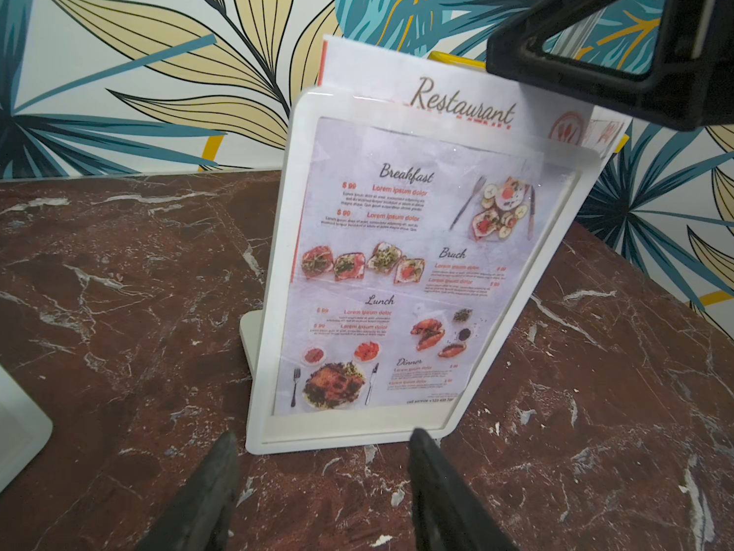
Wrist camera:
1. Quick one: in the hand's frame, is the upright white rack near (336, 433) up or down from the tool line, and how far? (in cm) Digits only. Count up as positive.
-12.7
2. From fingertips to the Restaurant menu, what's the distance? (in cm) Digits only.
10.4
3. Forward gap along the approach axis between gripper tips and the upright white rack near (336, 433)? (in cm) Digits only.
9.6
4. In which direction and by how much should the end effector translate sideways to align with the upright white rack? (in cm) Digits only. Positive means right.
+1.1
